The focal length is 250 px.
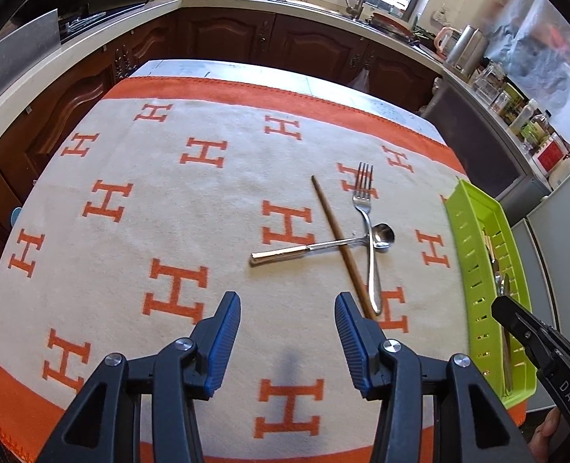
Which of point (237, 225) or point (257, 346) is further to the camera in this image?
point (237, 225)

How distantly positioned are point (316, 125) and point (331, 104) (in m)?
0.087

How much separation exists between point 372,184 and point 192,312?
236mm

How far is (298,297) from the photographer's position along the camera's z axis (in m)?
0.184

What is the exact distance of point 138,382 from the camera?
0.060m

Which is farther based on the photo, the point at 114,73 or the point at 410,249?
the point at 114,73

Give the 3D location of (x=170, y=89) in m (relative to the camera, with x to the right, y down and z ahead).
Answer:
(-0.174, -0.217, 0.297)

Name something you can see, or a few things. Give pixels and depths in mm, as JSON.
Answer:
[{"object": "small spoon", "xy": [326, 246], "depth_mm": 211}, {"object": "table", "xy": [214, 206], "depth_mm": 209}, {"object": "fork", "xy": [366, 222], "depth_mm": 239}]

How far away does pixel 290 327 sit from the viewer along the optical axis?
0.170 meters

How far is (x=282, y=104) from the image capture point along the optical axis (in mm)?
327

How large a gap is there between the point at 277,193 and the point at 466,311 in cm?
25.1

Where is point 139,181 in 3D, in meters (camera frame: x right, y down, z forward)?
(-0.140, -0.049, 0.203)

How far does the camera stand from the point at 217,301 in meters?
0.168

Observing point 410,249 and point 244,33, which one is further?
point 244,33

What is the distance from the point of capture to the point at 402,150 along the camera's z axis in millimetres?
344

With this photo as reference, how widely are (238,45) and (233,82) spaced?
0.596 meters

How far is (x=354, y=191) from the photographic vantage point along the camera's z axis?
261mm

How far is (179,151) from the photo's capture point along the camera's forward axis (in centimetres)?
23.4
